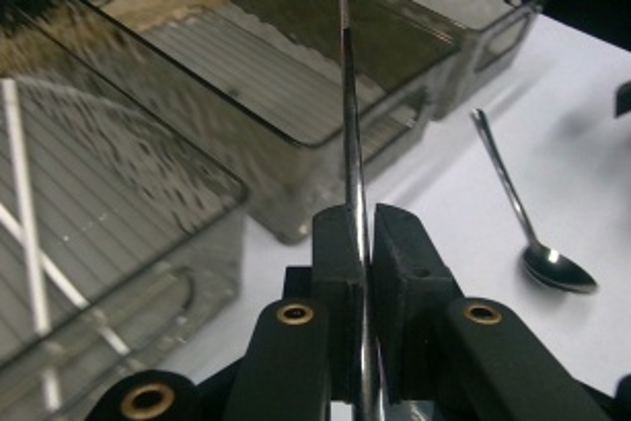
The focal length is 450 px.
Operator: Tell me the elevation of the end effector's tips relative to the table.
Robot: Approximately 12.1 centimetres
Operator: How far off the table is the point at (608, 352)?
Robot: Approximately 0.0 centimetres
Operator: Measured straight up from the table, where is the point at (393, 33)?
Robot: Approximately 5.9 centimetres
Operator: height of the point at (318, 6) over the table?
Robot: Approximately 5.0 centimetres
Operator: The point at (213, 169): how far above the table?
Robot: Approximately 7.3 centimetres
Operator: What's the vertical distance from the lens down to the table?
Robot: Approximately 21.1 centimetres
